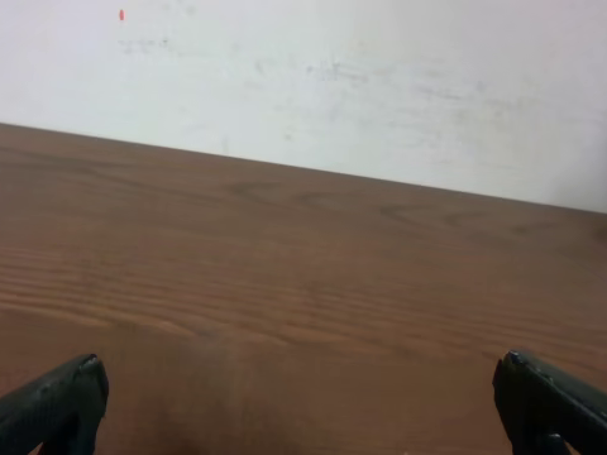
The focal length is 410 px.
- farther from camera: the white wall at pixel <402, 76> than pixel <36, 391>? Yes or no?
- Yes.
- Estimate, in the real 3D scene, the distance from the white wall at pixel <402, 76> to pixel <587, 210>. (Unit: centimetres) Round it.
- Approx. 40 centimeters.
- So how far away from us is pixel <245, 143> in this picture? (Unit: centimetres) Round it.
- Approx. 59 centimeters.
